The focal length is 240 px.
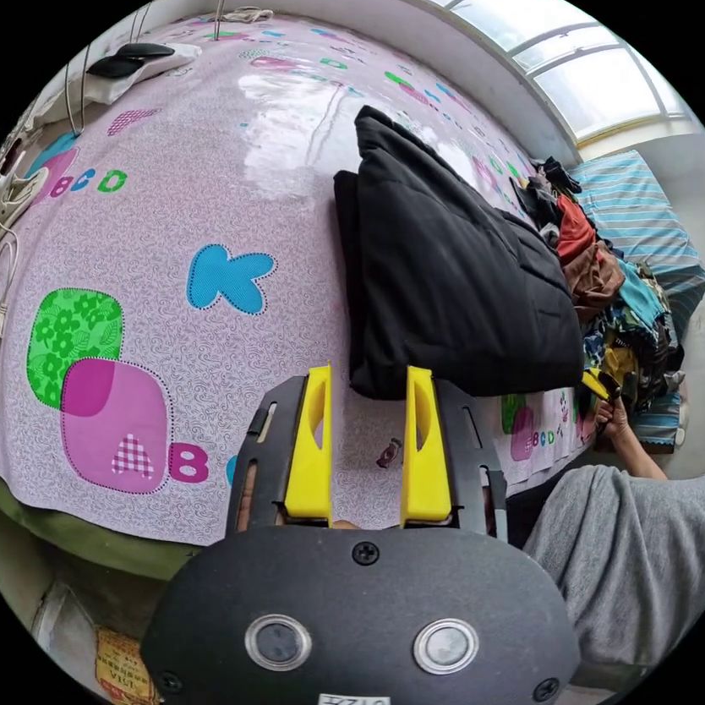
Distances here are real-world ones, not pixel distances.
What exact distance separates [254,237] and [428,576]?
0.902 ft

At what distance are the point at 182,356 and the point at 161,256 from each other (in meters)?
0.102

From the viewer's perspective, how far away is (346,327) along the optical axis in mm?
251

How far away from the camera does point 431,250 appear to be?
0.656ft

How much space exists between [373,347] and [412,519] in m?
0.159

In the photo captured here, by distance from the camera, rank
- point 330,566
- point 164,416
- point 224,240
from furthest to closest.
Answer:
1. point 224,240
2. point 164,416
3. point 330,566

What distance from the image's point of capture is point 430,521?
0.056 meters

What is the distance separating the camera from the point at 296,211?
24.4 cm

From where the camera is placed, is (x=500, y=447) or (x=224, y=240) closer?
(x=224, y=240)

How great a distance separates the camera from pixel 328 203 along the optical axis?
0.264m

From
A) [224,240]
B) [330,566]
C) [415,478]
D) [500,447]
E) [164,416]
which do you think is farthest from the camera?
[500,447]

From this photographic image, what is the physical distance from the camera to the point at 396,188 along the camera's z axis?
0.205m

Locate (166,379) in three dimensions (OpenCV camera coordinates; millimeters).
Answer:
(-159, 19, 166)

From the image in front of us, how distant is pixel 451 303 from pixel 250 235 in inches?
8.24

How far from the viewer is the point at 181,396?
17.0cm

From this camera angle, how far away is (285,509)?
0.198 feet

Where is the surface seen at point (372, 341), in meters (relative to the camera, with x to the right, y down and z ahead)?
(0.018, -0.010, 0.209)

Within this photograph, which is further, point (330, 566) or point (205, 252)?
point (205, 252)

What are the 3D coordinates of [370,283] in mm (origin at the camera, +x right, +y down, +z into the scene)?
(17, -64, 216)

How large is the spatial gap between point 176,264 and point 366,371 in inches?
8.20

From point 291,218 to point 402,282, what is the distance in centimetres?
14.8

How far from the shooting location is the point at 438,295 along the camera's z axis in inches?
7.94

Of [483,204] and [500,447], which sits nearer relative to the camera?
[483,204]
